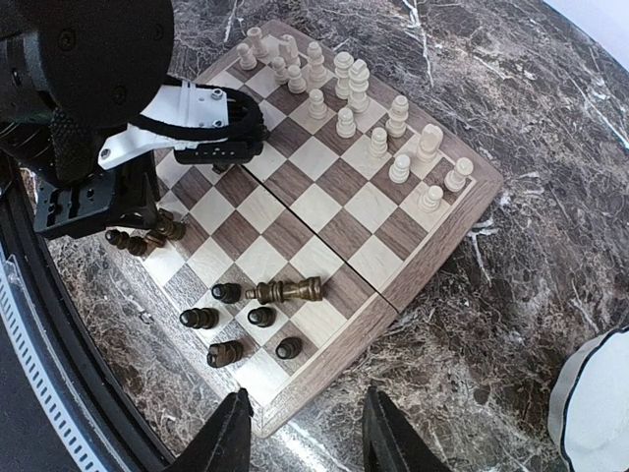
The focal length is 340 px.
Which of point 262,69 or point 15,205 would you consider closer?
point 262,69

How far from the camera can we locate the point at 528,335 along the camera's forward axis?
23.5cm

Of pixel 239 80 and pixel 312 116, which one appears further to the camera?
pixel 239 80

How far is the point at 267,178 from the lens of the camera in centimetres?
26.8

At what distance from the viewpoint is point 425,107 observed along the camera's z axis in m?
0.294

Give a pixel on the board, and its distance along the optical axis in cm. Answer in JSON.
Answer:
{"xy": [344, 182], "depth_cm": 25.9}

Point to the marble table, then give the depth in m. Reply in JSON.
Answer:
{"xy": [511, 295], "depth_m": 0.245}

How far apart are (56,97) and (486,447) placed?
341 mm

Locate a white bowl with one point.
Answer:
(595, 408)

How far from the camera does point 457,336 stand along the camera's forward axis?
0.245 m

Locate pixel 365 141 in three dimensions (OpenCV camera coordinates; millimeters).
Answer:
(49, -78, 266)

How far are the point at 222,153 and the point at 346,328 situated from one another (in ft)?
0.476

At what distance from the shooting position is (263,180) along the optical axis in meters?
0.268

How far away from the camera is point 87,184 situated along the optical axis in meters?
0.159

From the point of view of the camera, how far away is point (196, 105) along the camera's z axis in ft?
0.567

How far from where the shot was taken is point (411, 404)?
0.779 ft

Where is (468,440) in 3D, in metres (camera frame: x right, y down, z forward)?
(0.135, 0.169, 0.223)

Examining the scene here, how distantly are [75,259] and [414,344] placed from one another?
347 mm

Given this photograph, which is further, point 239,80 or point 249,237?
point 239,80

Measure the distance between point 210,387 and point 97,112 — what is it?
0.220 m
